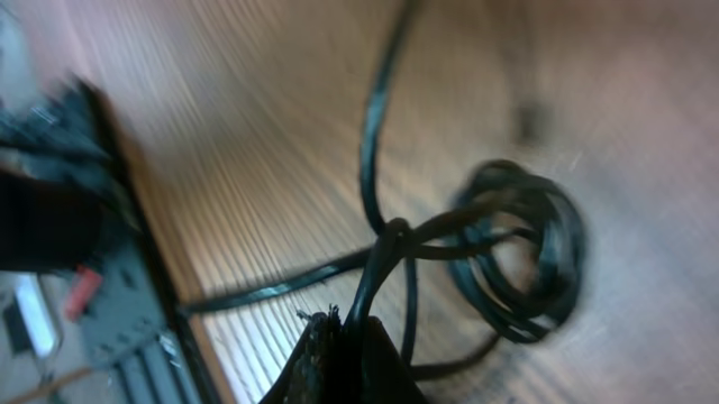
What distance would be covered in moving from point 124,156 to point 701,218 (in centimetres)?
41.2

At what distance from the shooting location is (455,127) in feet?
0.798

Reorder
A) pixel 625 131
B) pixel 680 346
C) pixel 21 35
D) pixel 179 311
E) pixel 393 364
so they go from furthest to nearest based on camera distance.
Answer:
1. pixel 21 35
2. pixel 179 311
3. pixel 625 131
4. pixel 680 346
5. pixel 393 364

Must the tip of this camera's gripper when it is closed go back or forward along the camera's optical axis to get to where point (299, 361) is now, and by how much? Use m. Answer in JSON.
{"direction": "back", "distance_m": 0.027}

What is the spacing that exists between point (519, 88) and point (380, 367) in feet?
0.737

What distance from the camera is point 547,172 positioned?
8.79 inches

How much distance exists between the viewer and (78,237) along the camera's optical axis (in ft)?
0.816

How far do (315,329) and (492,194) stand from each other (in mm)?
172

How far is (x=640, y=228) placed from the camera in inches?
8.10

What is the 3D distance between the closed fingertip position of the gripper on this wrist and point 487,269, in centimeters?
13.8

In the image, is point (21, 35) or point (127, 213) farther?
point (21, 35)

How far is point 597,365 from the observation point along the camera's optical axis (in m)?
0.200

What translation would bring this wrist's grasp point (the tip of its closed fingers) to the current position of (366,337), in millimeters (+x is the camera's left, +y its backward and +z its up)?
(-2, 17, 6)

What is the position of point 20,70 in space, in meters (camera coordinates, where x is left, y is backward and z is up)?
(0.345, -0.371, 0.134)

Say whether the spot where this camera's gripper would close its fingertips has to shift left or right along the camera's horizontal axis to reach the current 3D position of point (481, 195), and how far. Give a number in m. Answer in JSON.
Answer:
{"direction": "right", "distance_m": 0.078}

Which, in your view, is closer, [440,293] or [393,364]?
[393,364]

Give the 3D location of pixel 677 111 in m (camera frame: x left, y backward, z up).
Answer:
(-0.188, -0.211, 0.052)

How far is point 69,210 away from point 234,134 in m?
0.122

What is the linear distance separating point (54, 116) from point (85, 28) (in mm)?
104

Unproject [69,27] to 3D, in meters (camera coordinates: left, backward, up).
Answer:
(0.289, -0.363, 0.174)

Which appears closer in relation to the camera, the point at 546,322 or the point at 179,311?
the point at 546,322

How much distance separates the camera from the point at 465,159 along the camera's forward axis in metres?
0.238

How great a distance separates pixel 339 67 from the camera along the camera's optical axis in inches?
10.77

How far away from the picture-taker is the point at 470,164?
236mm

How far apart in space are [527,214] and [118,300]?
0.936ft

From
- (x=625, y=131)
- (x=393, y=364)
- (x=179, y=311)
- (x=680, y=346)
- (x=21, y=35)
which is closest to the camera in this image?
(x=393, y=364)

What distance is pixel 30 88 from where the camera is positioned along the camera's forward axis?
362 millimetres
